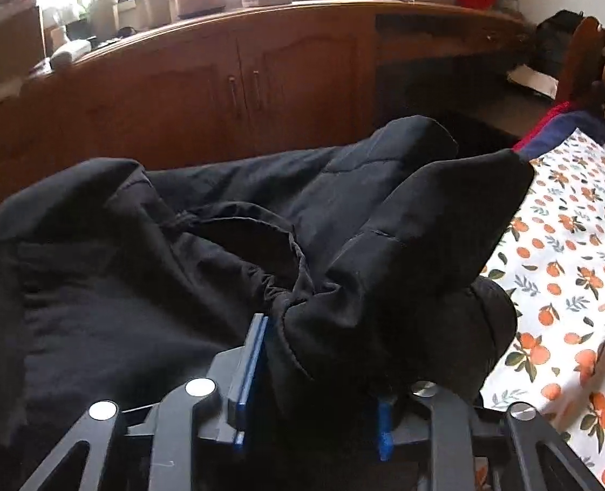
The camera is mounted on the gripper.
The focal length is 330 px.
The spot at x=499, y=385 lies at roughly 9.6 inches from the camera.
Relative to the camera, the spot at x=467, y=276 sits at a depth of 4.5 inches.
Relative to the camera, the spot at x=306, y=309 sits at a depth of 3.9 inches.
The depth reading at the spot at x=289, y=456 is 3.7 inches.
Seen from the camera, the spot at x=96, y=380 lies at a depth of 3.8 inches.
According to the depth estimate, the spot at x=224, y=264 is 5.3 inches from the camera.
